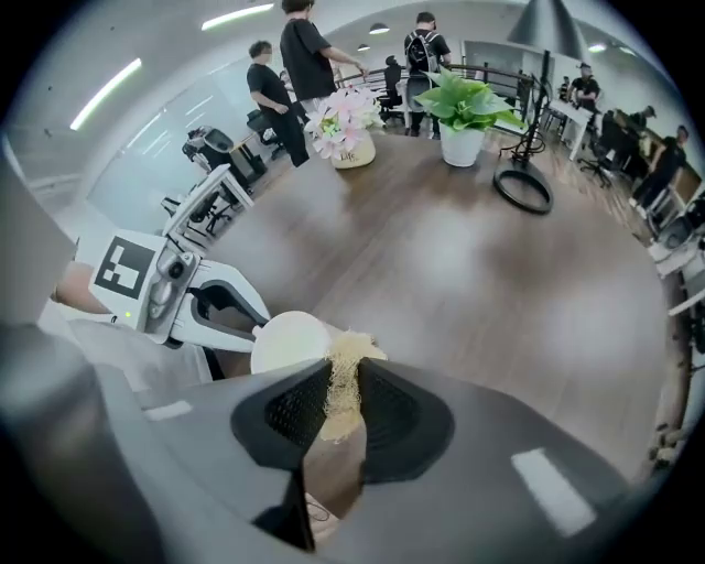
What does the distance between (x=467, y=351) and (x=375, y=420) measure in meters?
0.145

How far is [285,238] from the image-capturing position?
34.1 centimetres

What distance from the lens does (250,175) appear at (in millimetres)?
2899

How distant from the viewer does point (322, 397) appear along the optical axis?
95 millimetres

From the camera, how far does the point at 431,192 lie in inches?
11.40

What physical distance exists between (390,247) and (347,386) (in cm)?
20.7

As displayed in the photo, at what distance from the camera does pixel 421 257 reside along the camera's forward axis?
0.767 ft

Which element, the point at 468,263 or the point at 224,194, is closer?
the point at 468,263

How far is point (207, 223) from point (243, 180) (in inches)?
39.67

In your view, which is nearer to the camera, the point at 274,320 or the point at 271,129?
the point at 274,320

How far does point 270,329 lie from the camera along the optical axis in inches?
5.39

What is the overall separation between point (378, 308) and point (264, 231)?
33.6cm

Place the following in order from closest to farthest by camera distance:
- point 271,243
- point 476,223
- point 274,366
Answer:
1. point 274,366
2. point 476,223
3. point 271,243

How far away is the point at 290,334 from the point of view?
131mm

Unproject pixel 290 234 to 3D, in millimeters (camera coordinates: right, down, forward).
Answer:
(-130, -94, 343)

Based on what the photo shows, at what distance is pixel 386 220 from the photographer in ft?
0.933

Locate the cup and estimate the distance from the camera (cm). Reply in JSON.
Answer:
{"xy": [289, 340], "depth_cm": 12.8}

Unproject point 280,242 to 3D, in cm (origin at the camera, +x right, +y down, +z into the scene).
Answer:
(-15.0, -7.5, 33.9)
